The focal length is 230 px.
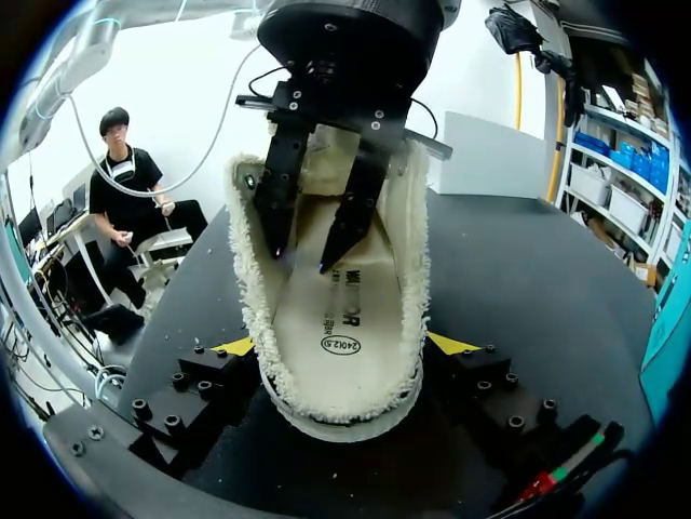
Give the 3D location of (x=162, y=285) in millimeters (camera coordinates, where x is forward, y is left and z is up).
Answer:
(1259, 1356, -214)

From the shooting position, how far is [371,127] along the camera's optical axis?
111mm

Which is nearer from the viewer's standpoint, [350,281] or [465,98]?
[350,281]

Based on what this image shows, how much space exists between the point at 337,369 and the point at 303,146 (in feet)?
0.388

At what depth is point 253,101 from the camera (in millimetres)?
109

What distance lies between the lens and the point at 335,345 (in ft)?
0.319

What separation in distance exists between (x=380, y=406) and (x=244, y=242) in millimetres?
91

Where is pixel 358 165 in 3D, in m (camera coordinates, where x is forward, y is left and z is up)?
(0.124, -0.007, 0.052)

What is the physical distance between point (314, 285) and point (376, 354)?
0.058 meters

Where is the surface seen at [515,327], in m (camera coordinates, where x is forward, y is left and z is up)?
(0.125, -0.120, -0.050)

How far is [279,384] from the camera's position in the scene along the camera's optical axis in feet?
0.227

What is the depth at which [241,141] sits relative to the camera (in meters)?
1.290

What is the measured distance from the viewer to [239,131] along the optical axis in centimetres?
124.7

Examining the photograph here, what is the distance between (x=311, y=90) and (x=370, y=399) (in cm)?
14.9

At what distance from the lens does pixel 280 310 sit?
11.4 cm

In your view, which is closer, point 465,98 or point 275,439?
point 275,439

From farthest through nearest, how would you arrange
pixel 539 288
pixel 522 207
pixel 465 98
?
1. pixel 465 98
2. pixel 522 207
3. pixel 539 288

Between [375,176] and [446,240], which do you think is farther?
[446,240]

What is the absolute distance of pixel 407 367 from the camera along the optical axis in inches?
2.91

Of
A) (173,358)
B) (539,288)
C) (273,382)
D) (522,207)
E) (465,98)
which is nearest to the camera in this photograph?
(273,382)

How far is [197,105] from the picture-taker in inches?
41.03

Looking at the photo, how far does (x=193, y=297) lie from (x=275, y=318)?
0.344ft

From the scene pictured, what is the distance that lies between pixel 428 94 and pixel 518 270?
162.1 cm
